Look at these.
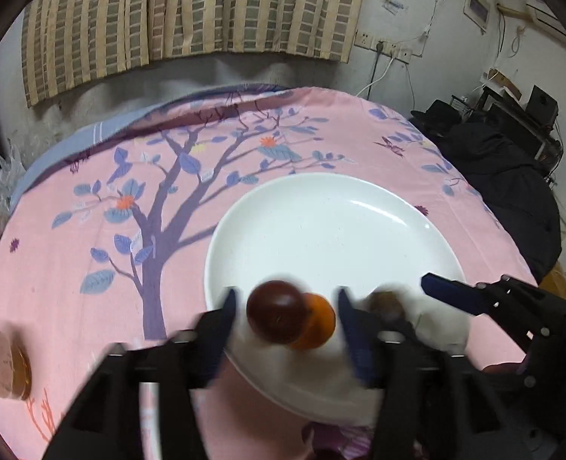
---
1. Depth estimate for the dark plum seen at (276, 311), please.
11.6 cm or so.
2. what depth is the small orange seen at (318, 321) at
Depth: 14.4 cm.
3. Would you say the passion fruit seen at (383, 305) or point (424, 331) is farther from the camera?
Point (424, 331) is the more distant one.
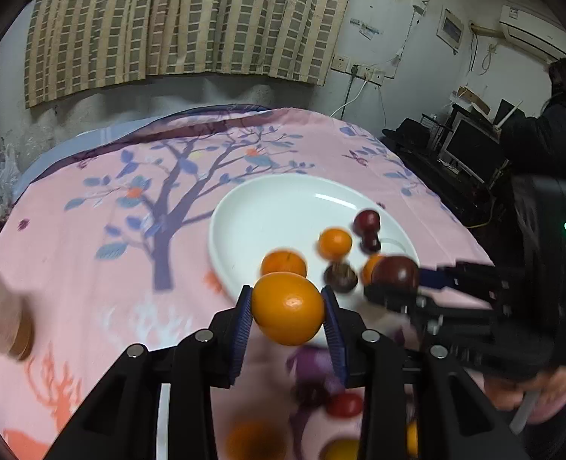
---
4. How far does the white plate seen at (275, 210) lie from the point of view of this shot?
Looks like 30.5 cm.
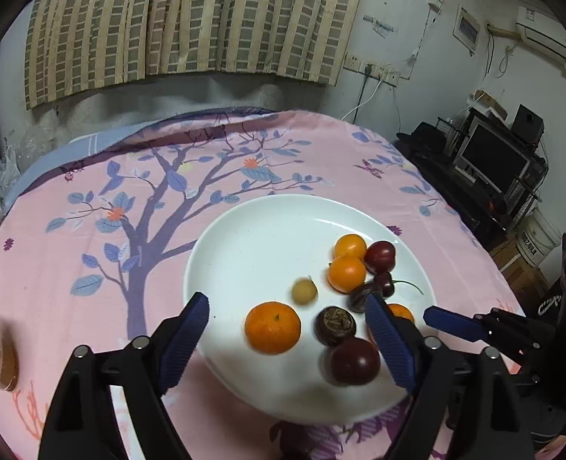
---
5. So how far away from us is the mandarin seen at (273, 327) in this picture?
Roughly 15.6 cm from the viewpoint.
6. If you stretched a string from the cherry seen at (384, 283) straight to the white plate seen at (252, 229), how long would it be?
Approximately 15.3 cm.
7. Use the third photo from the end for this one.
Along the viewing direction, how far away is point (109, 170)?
26.9 cm.
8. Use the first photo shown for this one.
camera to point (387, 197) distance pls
It's about 25.9 cm away.
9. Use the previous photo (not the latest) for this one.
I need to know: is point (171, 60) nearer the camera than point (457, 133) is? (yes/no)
yes
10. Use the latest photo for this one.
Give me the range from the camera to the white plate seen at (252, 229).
Looks like 25.4 cm.
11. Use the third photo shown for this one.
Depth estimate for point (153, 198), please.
Around 28.0 cm.
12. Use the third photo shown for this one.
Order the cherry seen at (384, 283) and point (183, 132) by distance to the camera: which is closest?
The cherry seen at (384, 283).
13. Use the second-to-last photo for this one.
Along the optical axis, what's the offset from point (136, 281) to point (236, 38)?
by 44.7 cm
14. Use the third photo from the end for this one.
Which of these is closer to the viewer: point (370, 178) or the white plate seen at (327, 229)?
Should be the white plate seen at (327, 229).
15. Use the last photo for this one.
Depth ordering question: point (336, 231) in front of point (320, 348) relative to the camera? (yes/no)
no
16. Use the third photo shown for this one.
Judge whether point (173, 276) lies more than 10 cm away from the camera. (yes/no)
yes
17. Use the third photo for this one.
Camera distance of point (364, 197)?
About 37.3 cm.
